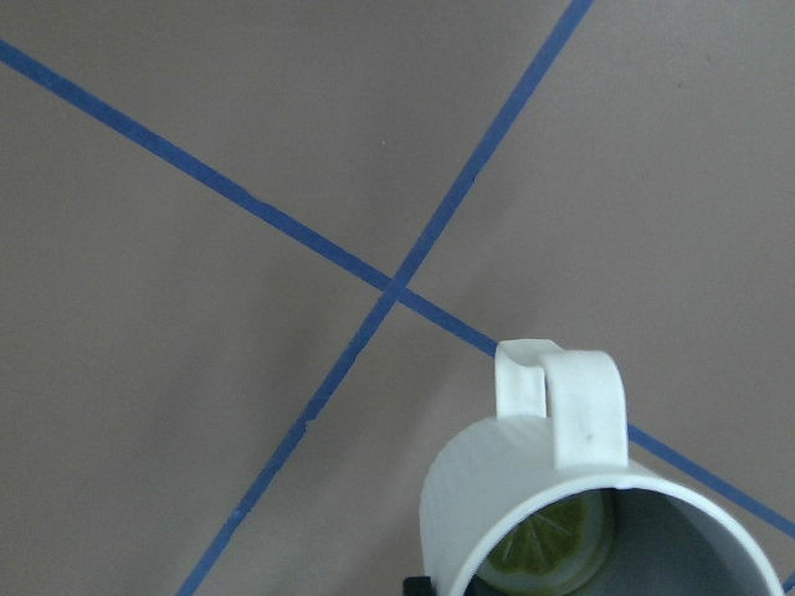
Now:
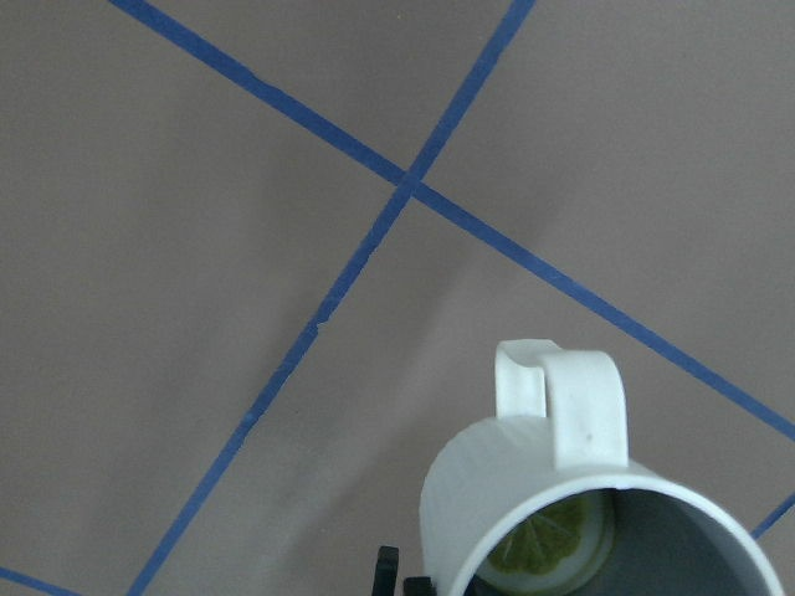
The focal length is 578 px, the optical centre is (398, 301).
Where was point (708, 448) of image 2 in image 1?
hidden
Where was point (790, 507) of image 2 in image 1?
out of view
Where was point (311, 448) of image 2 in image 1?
[298, 545]
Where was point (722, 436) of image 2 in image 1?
hidden
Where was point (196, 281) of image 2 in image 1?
[189, 382]
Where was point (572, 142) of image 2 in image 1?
[546, 250]
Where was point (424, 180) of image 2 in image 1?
[408, 286]
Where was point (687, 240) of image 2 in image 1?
[659, 338]
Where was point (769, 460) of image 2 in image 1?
hidden
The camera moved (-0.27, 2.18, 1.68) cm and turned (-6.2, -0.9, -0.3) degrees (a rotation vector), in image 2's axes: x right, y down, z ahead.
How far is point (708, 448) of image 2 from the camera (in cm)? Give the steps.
Same point in image 1: hidden, so can't triangulate
Depth by eye ≈ 42.0 cm
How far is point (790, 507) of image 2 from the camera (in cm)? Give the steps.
Same point in image 1: out of view, so can't triangulate
Depth by eye ≈ 45.1 cm
